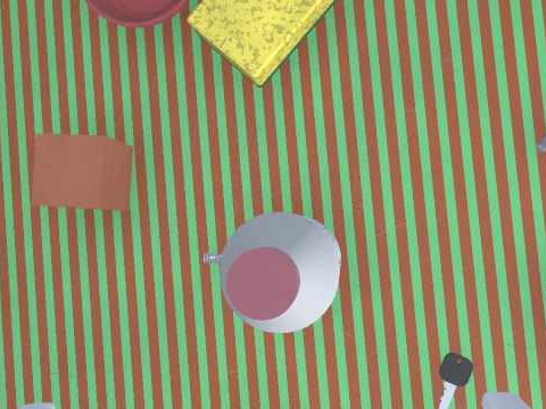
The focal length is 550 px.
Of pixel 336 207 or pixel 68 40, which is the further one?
pixel 68 40

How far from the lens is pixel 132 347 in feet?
1.425

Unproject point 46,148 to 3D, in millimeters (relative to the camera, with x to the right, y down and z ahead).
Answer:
(-162, -40, 395)

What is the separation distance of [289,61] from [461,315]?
9.12 inches

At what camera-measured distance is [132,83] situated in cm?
44.3

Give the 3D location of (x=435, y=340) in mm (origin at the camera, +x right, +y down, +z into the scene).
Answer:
(120, 101, 405)

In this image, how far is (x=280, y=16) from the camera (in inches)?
15.59

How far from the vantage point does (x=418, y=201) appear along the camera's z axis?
0.411 m

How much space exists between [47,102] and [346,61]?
0.804 feet

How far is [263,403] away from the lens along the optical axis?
0.419 m

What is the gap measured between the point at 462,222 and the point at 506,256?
4.0 cm

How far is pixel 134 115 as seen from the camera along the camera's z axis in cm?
44.2

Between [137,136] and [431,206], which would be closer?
[431,206]

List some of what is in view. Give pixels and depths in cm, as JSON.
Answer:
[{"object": "key", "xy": [454, 376], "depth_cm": 39.9}, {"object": "sponge", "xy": [256, 31], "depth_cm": 39.8}, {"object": "bottle", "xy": [275, 275], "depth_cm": 22.7}, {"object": "block", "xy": [82, 172], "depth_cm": 39.1}]

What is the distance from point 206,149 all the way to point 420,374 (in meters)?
0.236

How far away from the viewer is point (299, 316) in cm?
26.7

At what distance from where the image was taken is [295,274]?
0.741 ft
